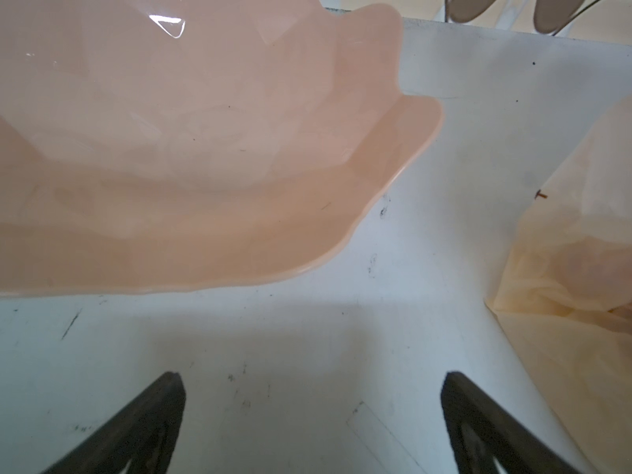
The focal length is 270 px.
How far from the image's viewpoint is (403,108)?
14.6 centimetres

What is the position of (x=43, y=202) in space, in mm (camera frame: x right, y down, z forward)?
(-122, -14, 117)

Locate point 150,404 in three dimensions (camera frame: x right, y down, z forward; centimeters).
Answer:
(-4.8, 4.6, 7.7)

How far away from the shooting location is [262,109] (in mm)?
203

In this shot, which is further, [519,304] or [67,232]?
[519,304]

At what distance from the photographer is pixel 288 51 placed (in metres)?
0.203

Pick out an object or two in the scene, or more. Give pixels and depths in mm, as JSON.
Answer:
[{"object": "dish", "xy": [166, 143], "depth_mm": 179}, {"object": "bag", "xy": [613, 308], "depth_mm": 139}]

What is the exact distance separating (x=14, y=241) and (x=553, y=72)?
0.462 metres

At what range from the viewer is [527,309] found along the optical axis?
0.152 meters

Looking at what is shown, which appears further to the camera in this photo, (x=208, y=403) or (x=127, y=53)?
(x=127, y=53)

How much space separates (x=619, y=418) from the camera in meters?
0.119

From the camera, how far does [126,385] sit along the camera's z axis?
0.119 meters

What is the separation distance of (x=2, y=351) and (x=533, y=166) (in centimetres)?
35.5

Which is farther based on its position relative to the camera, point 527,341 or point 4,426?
point 527,341

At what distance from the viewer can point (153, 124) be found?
0.183 meters

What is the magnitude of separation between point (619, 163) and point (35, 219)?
243 mm

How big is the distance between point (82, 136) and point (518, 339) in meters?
0.275

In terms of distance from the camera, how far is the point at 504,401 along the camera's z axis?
0.136 m
